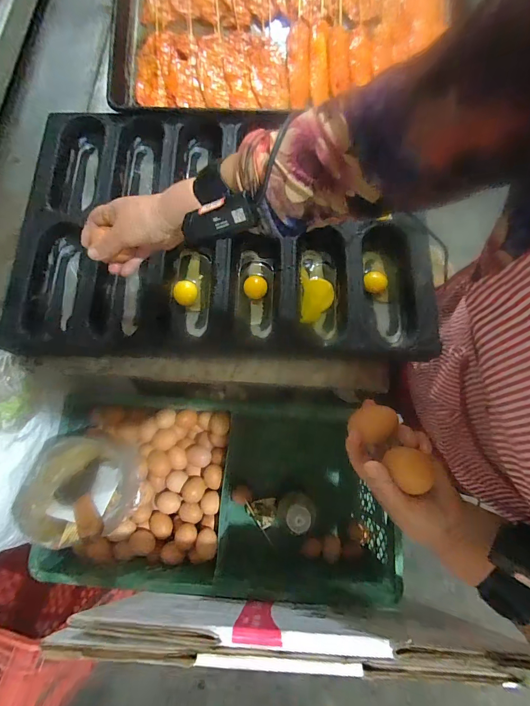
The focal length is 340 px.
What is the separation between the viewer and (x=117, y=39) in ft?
1.93

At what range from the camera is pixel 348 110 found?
0.26m

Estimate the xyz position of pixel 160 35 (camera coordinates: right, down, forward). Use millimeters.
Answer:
(-186, -566, 588)

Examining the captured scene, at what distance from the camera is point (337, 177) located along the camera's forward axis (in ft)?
0.94

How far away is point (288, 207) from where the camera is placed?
0.32 metres

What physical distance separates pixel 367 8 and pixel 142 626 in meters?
1.00

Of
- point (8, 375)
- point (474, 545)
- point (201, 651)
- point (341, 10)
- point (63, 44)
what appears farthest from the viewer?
point (63, 44)

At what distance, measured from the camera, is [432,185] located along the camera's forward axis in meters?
0.26

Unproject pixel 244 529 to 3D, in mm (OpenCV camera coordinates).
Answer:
(-44, 386, 744)

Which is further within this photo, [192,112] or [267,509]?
[267,509]

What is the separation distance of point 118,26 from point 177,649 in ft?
3.05

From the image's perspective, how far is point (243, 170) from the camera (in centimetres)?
30.8

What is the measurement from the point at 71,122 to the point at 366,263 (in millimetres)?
531

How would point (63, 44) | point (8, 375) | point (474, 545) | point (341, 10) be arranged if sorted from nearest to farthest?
point (474, 545) → point (8, 375) → point (341, 10) → point (63, 44)

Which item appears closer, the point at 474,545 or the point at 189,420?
the point at 474,545

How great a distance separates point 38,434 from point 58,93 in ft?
2.26

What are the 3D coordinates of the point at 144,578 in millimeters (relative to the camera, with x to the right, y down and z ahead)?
(-213, 399, 607)

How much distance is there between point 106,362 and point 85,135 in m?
0.39

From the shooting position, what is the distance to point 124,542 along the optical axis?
680 mm

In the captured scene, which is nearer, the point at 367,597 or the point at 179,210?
the point at 179,210

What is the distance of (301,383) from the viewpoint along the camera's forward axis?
1.609ft

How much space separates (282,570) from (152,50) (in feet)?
3.23

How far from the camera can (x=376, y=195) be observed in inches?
11.26
